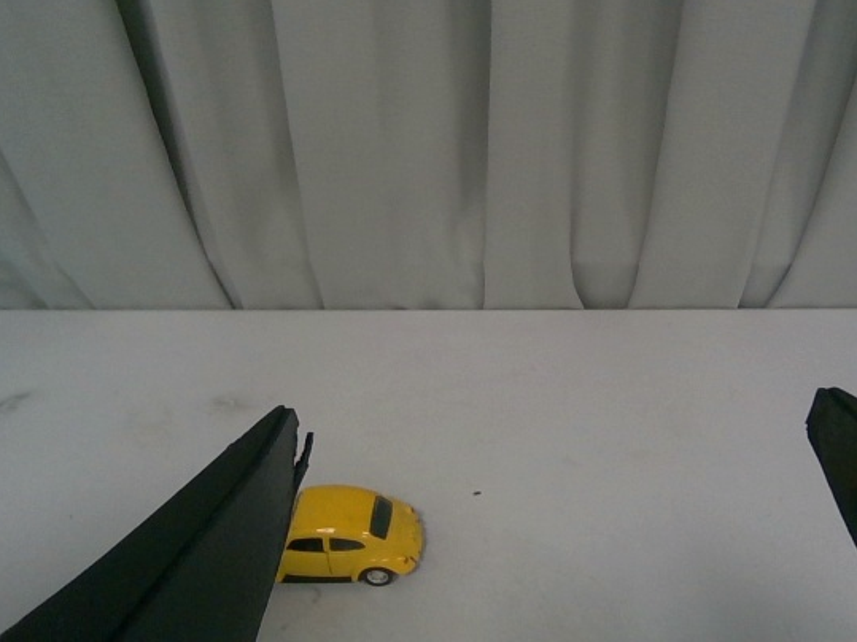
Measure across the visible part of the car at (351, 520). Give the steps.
Physical size ~ 5.1 cm
Edges: (349, 580), (353, 486)
Size in the image = sqrt((353 - 349)**2 + (580 - 486)**2) = 94 px
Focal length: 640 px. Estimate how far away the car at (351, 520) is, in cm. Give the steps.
Distance from the camera = focal length * physical size / size in the image = 640 * 5.1 / 94 = 34.7 cm
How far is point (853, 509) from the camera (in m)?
0.092
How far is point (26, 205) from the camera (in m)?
0.519
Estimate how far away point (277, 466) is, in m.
0.091
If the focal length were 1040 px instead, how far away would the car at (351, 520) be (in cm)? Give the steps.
Distance from the camera = focal length * physical size / size in the image = 1040 * 5.1 / 94 = 56.4 cm
